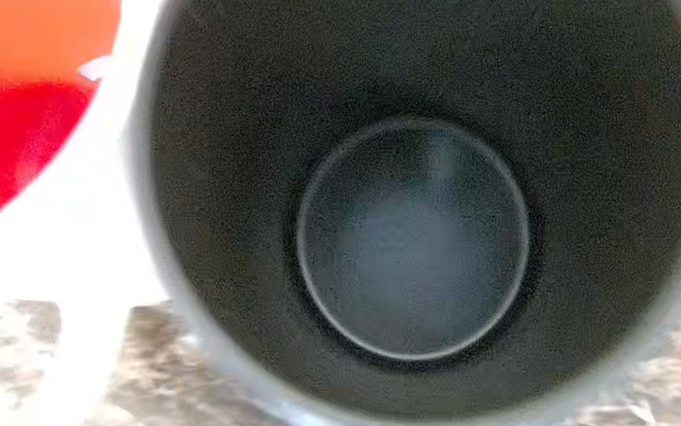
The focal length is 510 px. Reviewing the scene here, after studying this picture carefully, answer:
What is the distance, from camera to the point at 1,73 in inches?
5.80

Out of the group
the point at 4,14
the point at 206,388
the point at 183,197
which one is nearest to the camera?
the point at 183,197

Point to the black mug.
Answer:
(421, 135)

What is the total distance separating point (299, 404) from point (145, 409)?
0.388 ft

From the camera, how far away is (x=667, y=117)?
2.78 inches

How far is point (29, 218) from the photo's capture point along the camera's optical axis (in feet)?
0.286

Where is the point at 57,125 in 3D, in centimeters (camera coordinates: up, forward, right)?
(2.6, 16.5, -8.9)

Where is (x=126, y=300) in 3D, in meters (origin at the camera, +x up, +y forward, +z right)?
(-0.022, 0.137, -0.056)

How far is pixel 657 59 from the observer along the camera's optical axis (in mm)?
71

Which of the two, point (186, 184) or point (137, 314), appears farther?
point (137, 314)

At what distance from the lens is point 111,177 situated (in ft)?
0.309

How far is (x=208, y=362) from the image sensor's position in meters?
0.160

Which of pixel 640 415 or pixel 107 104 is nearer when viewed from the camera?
pixel 107 104

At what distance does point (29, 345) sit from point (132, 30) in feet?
0.400

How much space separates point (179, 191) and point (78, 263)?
0.042m

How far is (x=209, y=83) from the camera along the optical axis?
8.6 cm

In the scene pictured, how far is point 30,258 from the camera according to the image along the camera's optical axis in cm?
9.4

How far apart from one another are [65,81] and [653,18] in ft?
0.512
